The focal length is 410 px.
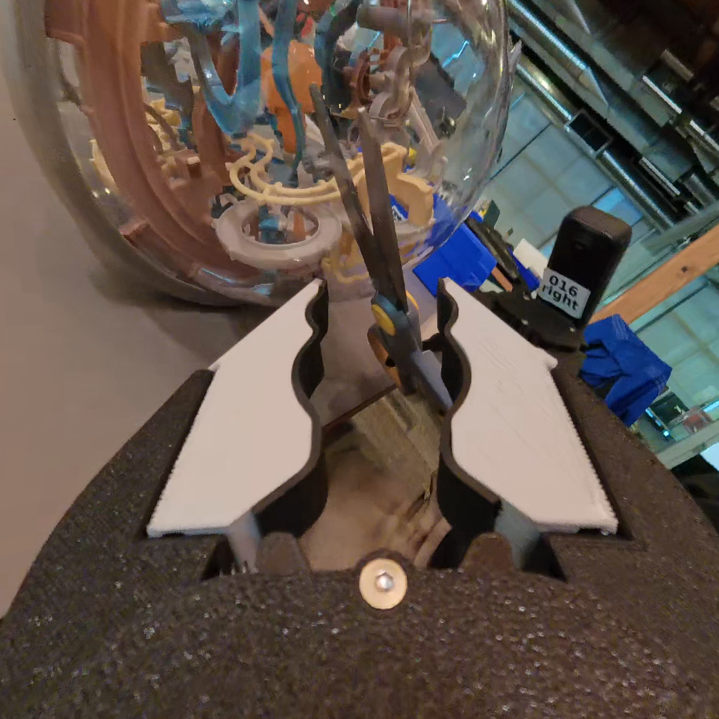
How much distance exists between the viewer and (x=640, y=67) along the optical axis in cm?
363.5

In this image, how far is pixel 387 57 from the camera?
0.12 metres

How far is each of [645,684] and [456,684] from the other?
20 mm

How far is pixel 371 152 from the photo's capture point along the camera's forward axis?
0.410 feet

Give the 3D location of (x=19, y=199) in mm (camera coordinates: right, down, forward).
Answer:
(-137, -67, 170)

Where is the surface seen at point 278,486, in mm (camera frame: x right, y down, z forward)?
(-13, 20, 71)

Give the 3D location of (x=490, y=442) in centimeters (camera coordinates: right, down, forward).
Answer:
(2.5, 1.5, 7.6)

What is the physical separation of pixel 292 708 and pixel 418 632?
0.01 metres

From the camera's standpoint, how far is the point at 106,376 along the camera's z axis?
0.15 metres

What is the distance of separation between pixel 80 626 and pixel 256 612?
0.075 feet

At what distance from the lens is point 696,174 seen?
4.14 meters

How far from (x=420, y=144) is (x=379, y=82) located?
0.03 m

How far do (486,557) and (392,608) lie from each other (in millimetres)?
15

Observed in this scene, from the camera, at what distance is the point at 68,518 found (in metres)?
0.07

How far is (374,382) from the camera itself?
0.996ft

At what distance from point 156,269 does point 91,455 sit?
0.229ft

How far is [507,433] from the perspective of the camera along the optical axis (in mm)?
77

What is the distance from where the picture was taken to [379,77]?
12.7cm
